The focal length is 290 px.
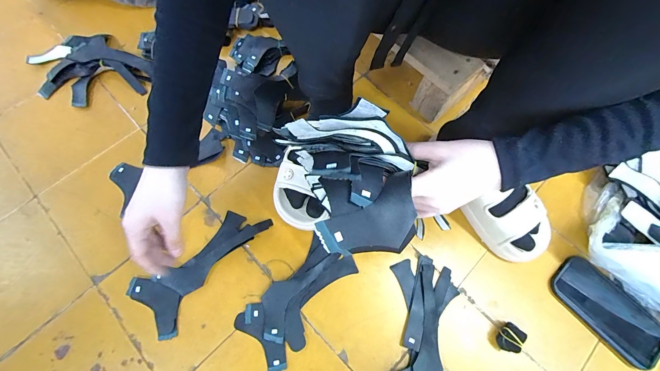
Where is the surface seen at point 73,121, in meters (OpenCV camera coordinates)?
(-0.489, -0.122, 0.557)

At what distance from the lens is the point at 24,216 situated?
0.487m

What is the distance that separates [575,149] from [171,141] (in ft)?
1.305

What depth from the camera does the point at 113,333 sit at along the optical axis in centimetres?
42.5

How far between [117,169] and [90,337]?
0.267 metres

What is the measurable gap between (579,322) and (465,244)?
19.7cm

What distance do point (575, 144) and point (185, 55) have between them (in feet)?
1.293

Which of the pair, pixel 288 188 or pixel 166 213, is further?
pixel 288 188

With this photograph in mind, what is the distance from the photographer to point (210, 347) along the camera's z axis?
42.4 centimetres

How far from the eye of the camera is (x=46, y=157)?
20.71 inches

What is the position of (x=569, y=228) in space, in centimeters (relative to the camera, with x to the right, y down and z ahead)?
(41.9, 7.5, 51.1)

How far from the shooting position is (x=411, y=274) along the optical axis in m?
0.472

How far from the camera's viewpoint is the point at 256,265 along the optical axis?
46.9cm

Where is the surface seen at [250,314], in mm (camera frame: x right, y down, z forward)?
(-119, 193, 438)

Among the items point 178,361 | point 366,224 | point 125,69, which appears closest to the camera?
point 366,224

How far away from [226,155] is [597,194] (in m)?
0.666

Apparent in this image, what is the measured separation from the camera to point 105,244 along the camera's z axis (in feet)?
1.561

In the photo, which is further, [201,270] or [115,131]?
[115,131]

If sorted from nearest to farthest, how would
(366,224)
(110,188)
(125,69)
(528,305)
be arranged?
(366,224) < (528,305) < (110,188) < (125,69)

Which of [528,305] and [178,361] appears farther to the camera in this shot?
[528,305]

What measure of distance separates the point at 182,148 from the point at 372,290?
0.341 metres

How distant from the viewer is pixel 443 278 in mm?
472

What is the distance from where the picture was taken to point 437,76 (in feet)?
1.590
